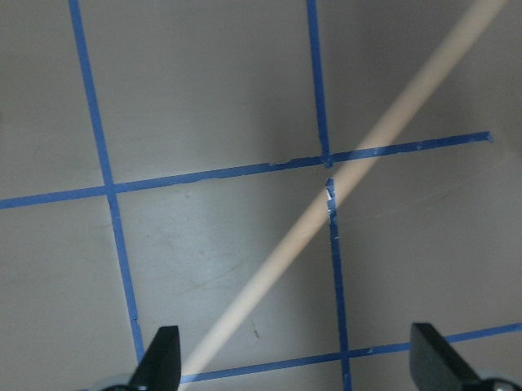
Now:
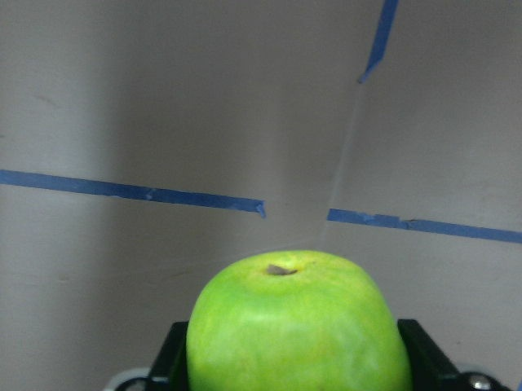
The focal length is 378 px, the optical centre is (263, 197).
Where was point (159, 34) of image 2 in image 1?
[408, 47]
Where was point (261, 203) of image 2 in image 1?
[488, 132]
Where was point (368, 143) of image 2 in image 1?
out of view
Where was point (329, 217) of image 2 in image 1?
out of view
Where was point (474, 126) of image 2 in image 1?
out of view
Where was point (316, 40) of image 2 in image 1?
[498, 20]
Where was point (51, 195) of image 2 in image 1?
[361, 162]
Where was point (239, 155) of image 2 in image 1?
[468, 105]
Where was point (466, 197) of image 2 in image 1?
out of view
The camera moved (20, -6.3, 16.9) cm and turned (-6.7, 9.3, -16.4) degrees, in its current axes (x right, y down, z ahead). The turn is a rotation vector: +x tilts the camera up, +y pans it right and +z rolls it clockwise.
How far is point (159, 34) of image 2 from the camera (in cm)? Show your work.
Same point in image 1: (408, 47)
Lens distortion: small
With the camera's turn undone = (408, 47) rotated by (6.7, -9.3, 16.4) degrees = (388, 43)
Parallax in x = 388 - 159 = 229 px
Pixels from centre = 388 - 263 = 125 px
Depth = (focal length * move right - pixels from centre * move ahead) / parallax = (378 * 20 - 125 * 16.9) / 229 = (7560 - 2112.5) / 229 = 5447.5 / 229 = 23.8 cm
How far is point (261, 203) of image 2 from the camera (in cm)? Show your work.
Same point in image 1: (488, 132)
Lens distortion: small
With the camera's turn undone = (488, 132) rotated by (6.7, -9.3, 16.4) degrees = (429, 147)
Parallax in x = 429 - 261 = 168 px
Pixels from centre = 429 - 263 = 166 px
Depth = (focal length * move right - pixels from centre * move ahead) / parallax = (378 * 20 - 166 * 16.9) / 168 = (7560 - 2805.4) / 168 = 4754.6 / 168 = 28.3 cm
